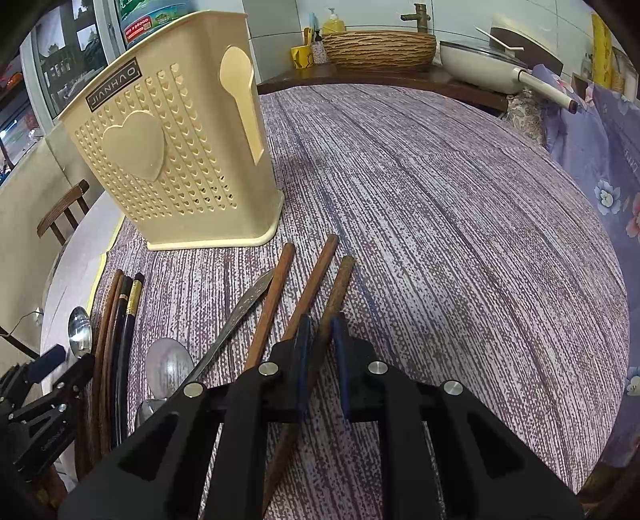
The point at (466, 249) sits 14.6 cm from the camera.
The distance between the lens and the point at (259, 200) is 15.5 cm.
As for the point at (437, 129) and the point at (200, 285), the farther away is the point at (437, 129).
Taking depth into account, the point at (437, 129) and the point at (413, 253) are 22.3 cm apart.
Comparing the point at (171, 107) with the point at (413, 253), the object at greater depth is the point at (413, 253).
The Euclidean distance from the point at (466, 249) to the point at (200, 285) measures 18.4 cm.
